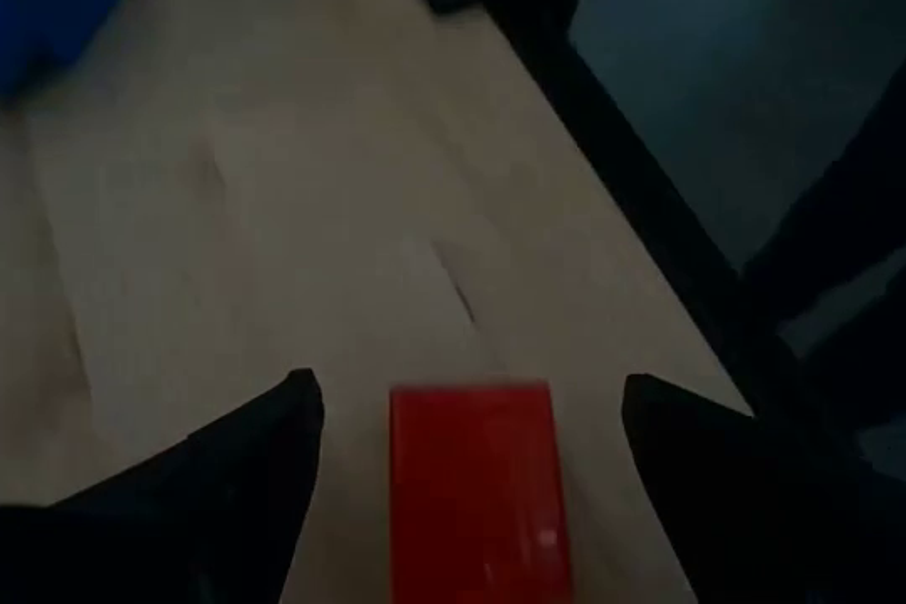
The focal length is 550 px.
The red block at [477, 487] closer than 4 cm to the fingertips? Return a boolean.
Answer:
true
